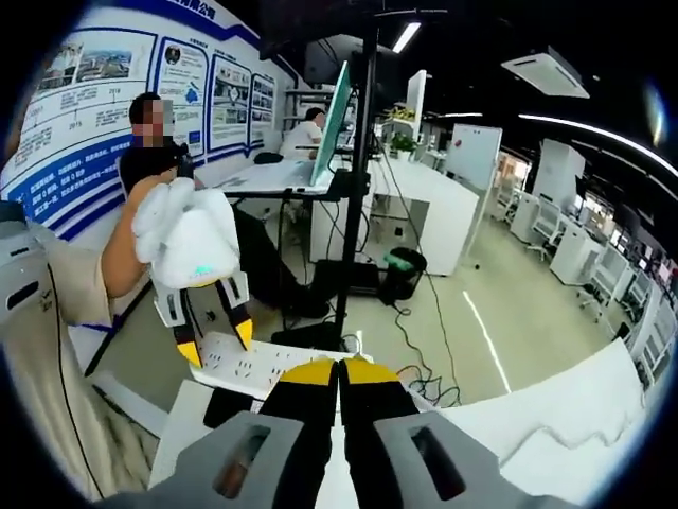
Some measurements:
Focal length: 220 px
Estimate how far the black bin seen at (403, 274) lies from the black pole seen at (355, 202) in the physical scene. I need it in feet. Return JSON. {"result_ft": 2.9}
What distance separates point (455, 153) from the camera (feet)? Return JSON. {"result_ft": 6.7}
whether the black pole seen at (355, 202) is farther from the viewer than point (328, 382)
Return JSON. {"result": true}
What is the true 3D distance from the strip seen at (281, 363) to point (328, 382) (feet)? Return JSON. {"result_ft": 0.6}
What is the distance between the camera and the black bin seen at (403, 274) (feet)? Return JSON. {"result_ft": 4.5}
With the strip seen at (281, 363) as zero, what's the depth of point (484, 240) (feet)? Return JSON. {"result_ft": 7.8}
Compute the depth of point (398, 290) in camera coordinates. I need it in feet. Return JSON. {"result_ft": 4.8}
Tell which is farther away: point (486, 291) or point (348, 229). Return JSON. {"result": "point (486, 291)"}
